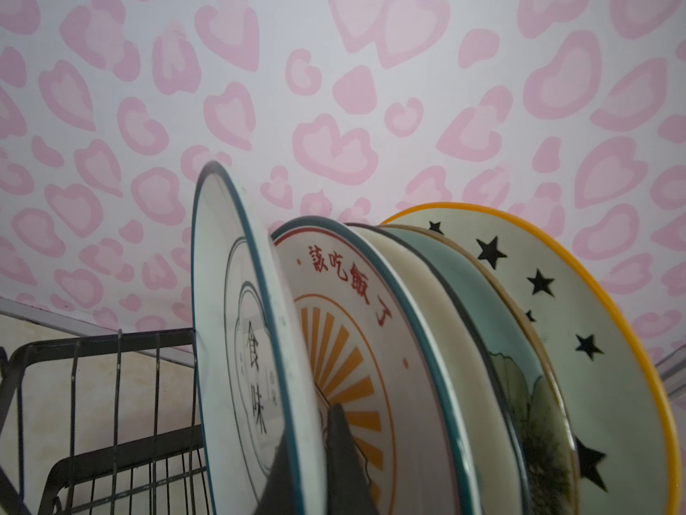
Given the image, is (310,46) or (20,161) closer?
(310,46)

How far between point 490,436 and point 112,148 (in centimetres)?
43.1

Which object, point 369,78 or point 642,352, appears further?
point 369,78

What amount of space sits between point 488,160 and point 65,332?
2.100 feet

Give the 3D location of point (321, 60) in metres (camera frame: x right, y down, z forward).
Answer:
(-0.024, -0.189, 0.296)

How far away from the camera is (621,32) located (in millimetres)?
303

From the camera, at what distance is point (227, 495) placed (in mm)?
172

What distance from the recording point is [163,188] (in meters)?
0.345

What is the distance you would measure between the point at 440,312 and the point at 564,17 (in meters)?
0.341

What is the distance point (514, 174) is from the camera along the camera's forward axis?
36.0 centimetres

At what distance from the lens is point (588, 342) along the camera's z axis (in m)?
0.145

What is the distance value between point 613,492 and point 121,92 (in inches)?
18.69

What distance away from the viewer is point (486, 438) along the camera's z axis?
0.091 m

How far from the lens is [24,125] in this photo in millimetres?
299

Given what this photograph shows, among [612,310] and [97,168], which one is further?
[97,168]

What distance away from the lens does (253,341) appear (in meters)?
0.147

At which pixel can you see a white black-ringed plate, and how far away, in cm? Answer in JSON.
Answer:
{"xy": [226, 313], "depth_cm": 17.6}

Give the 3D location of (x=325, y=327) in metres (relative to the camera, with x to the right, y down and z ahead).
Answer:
(-0.010, 0.035, 0.150)
